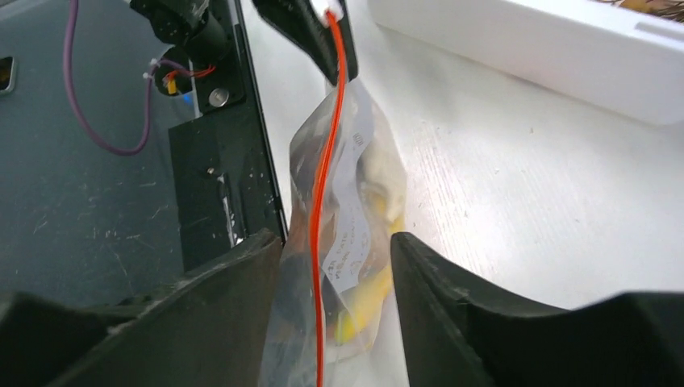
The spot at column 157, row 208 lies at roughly 467 mm from the camera.
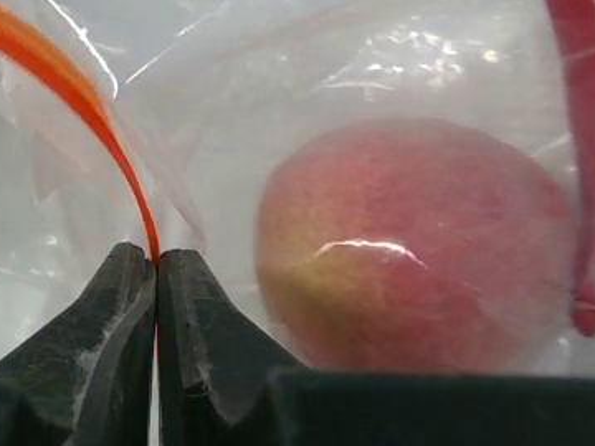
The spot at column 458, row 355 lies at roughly 209 mm from the camera.
